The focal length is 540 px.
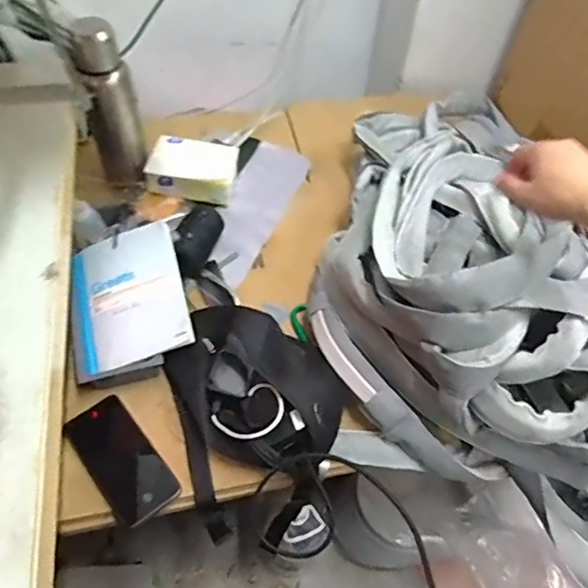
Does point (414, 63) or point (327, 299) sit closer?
point (327, 299)

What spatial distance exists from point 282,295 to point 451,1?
638mm

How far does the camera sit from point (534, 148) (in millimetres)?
549

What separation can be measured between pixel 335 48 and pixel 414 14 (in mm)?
185

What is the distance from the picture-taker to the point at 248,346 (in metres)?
0.644

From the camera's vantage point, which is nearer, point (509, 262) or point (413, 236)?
point (509, 262)

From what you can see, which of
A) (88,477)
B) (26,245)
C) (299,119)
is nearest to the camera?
(26,245)

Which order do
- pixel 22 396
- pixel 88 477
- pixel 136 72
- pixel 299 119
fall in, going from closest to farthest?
pixel 22 396, pixel 88 477, pixel 299 119, pixel 136 72

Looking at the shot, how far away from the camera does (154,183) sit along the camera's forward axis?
87.2 cm

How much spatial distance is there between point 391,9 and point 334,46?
145mm

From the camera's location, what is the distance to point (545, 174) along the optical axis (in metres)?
0.529

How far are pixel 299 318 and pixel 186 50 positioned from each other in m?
0.716

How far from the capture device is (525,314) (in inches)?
23.06

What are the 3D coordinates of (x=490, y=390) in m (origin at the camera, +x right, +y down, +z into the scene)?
(0.214, 0.105, 0.586)

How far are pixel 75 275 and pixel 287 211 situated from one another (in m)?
0.356

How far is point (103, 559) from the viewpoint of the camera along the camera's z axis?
0.982 meters

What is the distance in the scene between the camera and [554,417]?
1.843 feet

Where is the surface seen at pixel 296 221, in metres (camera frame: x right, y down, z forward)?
(0.004, -0.121, 0.906)

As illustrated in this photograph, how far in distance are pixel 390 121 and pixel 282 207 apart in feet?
0.875

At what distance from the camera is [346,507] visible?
0.993 metres

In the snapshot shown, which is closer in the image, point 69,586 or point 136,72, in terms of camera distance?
point 69,586

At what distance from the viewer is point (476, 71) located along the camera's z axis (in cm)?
105.5

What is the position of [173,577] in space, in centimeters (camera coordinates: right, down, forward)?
(-23.3, 54.8, 102.9)
